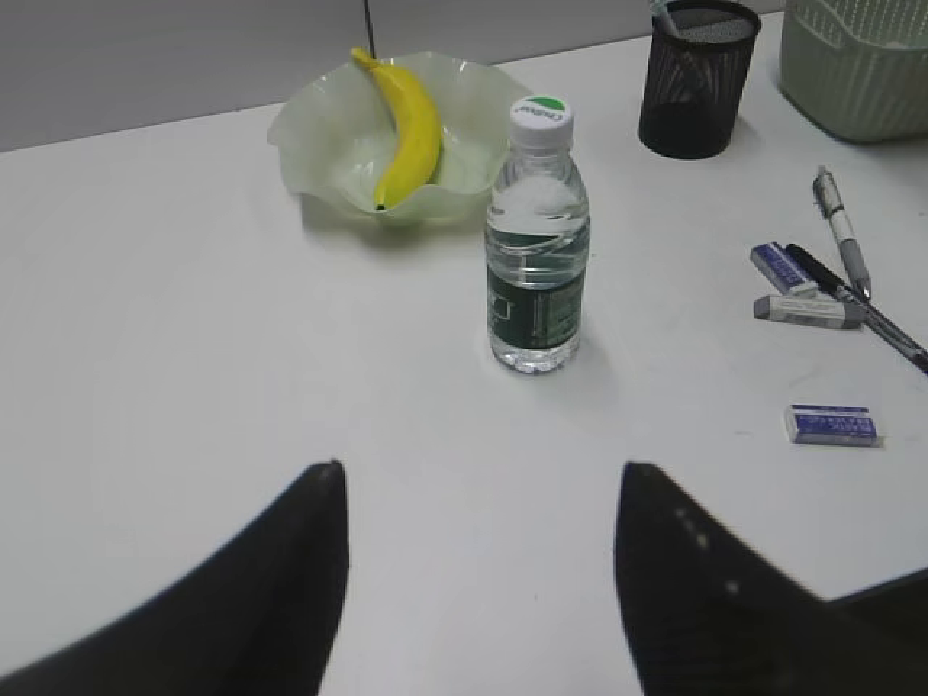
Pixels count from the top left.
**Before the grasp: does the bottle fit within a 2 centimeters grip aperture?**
no

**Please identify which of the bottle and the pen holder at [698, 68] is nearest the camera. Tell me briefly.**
The bottle sits closer.

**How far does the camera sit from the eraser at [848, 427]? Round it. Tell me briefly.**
Estimated at 41 centimeters.

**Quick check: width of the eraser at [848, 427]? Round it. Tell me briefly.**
I'd say 2 centimeters.

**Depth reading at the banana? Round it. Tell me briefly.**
Its depth is about 60 centimeters.

